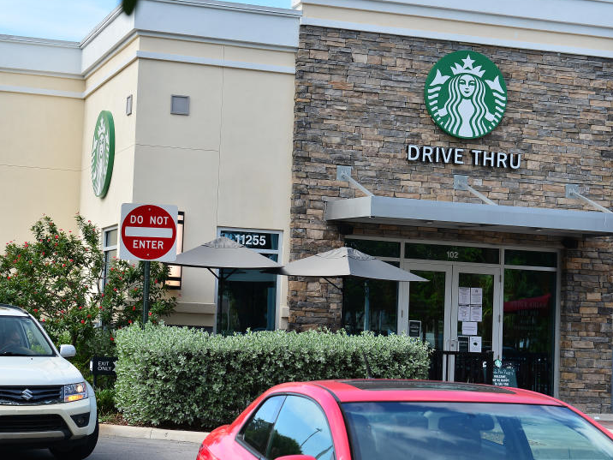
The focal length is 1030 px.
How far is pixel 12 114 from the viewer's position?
2194 cm

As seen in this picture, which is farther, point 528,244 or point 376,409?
point 528,244

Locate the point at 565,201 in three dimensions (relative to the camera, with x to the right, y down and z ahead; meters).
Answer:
(4.89, -0.54, 19.56)

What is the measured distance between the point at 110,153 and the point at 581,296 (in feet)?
30.6

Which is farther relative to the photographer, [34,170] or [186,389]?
[34,170]

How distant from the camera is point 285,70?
18.6 metres

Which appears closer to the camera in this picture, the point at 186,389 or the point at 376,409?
the point at 376,409

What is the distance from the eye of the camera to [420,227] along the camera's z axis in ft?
62.6

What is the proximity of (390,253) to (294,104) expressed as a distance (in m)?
3.28

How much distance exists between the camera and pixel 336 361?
14494mm

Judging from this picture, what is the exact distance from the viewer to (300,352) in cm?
1432

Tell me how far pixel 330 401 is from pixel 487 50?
15006 millimetres

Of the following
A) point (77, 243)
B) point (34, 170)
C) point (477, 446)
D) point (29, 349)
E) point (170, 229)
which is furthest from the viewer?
point (34, 170)

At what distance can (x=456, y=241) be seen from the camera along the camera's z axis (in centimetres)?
1945

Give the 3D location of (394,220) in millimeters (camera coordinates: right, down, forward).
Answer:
(1558, -168, 18278)

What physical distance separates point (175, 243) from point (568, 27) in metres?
9.62

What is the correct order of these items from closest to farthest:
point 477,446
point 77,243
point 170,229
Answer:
point 477,446
point 170,229
point 77,243

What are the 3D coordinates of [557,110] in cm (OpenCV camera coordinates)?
(478, -227, 1966)

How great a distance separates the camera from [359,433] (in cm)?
511

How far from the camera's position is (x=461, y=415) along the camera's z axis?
5.30 metres

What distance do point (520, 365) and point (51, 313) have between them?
8509 millimetres

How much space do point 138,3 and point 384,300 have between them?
1688 cm

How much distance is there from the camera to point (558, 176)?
64.1ft
